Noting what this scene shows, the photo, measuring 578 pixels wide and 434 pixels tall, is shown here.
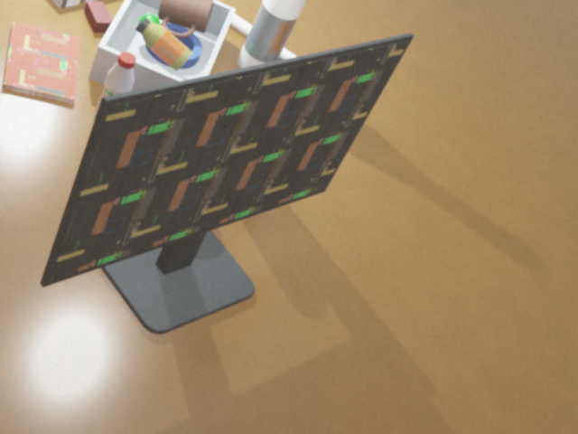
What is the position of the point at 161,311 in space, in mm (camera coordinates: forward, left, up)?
(1554, 194, -144)

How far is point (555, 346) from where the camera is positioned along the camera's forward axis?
6.095 ft

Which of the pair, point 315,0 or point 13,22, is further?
point 315,0

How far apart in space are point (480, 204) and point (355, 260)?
1.268ft

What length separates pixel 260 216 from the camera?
179.7 cm

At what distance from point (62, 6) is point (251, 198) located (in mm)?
678

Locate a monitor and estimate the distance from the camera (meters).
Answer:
(209, 174), 1.430 meters

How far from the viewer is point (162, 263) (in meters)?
1.601

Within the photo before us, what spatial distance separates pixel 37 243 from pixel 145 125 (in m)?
0.418

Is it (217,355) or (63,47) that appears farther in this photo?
(63,47)

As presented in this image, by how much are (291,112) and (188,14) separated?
64.2 centimetres

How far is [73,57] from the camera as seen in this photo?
6.171 ft

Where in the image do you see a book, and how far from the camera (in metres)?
(41,63), 1.836 metres

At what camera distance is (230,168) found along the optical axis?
1459 mm

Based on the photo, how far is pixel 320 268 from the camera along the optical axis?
5.790 feet

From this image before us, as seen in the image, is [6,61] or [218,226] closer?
[218,226]

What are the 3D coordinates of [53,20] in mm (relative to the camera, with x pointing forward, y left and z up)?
(1952, 450, 376)

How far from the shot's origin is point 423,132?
2.166 meters

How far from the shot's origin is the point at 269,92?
4.489 feet
